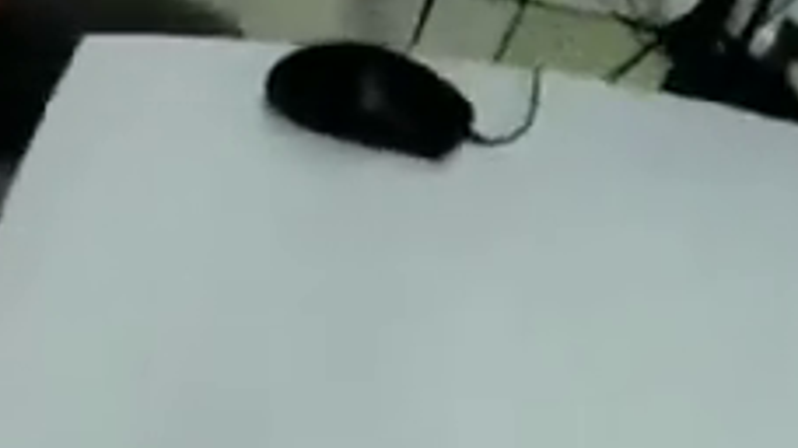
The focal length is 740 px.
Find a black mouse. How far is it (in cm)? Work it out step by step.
Position in the image: (344, 89)
Edges: (269, 70), (470, 120)
Span in the image = √((470 - 269)² + (120 - 70)²) = 207 px
True span ≈ 11.2 cm
Depth = focal length · true span / span in the image = 740 · 11.2 / 207 = 40.0 cm
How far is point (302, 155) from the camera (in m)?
0.38
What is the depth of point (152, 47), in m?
0.42
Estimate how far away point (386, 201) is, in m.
0.36
